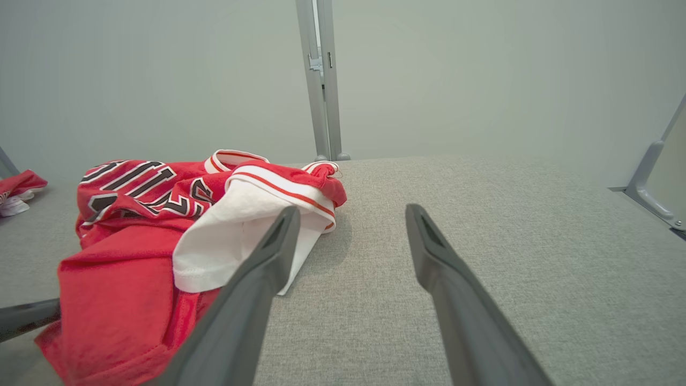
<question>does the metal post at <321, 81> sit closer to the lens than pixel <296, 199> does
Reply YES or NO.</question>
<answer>NO.</answer>
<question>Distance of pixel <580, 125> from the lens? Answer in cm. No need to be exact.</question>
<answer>About 72 cm.</answer>
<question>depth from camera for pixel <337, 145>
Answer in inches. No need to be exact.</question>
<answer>About 30 in.</answer>
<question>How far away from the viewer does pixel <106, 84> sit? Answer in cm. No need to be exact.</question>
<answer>About 66 cm.</answer>
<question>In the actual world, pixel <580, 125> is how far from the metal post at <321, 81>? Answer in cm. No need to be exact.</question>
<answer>About 72 cm.</answer>
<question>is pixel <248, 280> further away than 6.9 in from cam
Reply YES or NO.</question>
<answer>NO.</answer>
